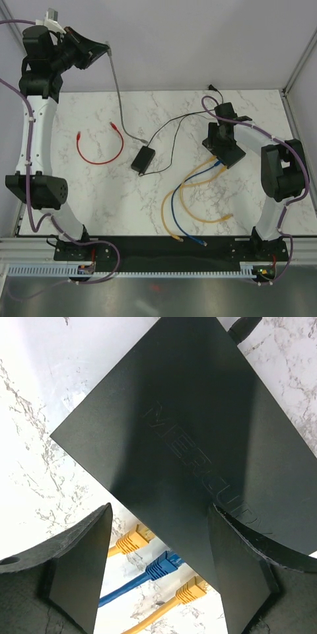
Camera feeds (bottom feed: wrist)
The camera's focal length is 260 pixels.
Could you tell me how far apart the switch at (216, 423) and the surface at (307, 574) really are?
9.3 centimeters
How far does the camera sit from the switch at (216, 423)?
13.0 centimeters
dist the surface at (142, 568) to the surface at (87, 476)?
8.8 centimeters
